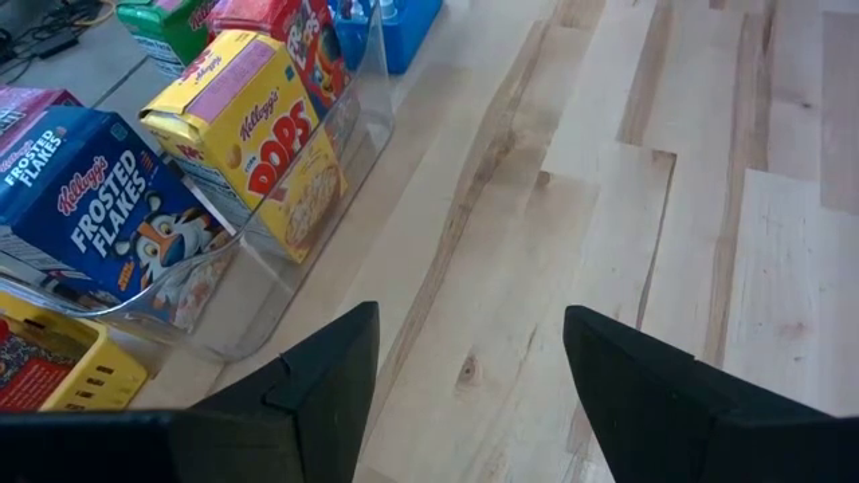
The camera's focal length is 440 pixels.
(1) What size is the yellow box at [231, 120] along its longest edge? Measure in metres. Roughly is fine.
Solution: about 0.12 m
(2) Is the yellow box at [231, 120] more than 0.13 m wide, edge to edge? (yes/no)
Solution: no
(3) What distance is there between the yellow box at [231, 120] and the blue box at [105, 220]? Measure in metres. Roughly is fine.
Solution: about 0.08 m
